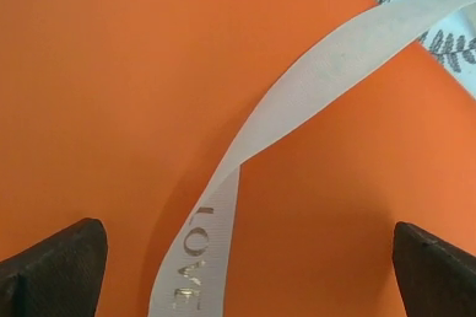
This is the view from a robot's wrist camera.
> Relative to the hand, does the orange paper at x=82, y=35 fall on the left or right?
Left
> In the direction the gripper is pointing, how far off is the orange paper at x=82, y=35?
~48 mm
